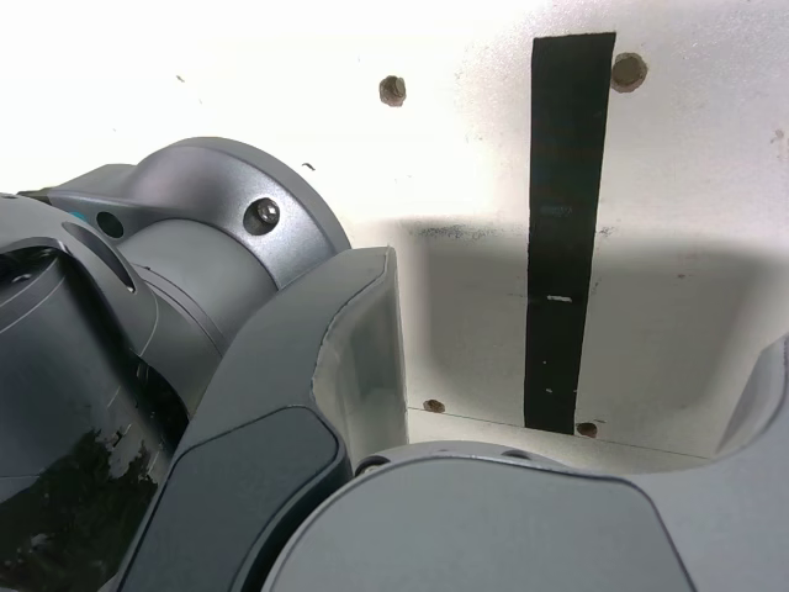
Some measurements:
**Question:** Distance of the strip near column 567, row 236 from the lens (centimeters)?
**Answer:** 15.2 centimeters

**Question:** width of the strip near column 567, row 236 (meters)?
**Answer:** 0.020 meters

